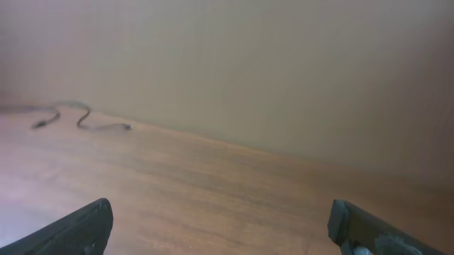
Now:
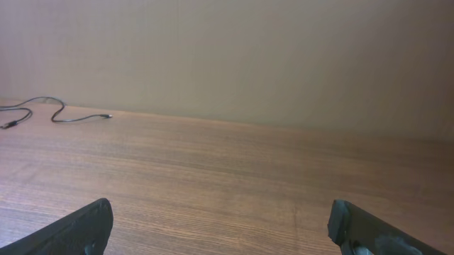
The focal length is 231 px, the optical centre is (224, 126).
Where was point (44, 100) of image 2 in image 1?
[72, 104]
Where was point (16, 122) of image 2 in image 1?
[45, 122]
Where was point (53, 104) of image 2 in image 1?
[80, 109]
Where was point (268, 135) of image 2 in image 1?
[282, 165]
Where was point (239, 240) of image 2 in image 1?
out of view
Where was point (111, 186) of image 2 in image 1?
[127, 199]
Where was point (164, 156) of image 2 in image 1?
[180, 175]
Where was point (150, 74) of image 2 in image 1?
[175, 91]
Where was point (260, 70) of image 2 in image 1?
[281, 101]
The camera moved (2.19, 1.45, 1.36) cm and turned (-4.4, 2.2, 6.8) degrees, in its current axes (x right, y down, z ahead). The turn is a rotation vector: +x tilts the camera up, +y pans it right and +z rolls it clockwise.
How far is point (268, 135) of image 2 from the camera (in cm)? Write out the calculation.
Same point in image 1: (282, 165)
Lens distortion: small
Corrected for the turn = (282, 165) rotated by (4.4, -2.2, -6.8) degrees = (275, 140)
Shift in x = 275 - 268 = 7 px, too small to triangulate
Depth by eye: about 57.4 cm
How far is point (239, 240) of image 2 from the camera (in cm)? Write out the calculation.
Same point in image 1: out of view, so can't triangulate
Depth by eye: about 29.8 cm
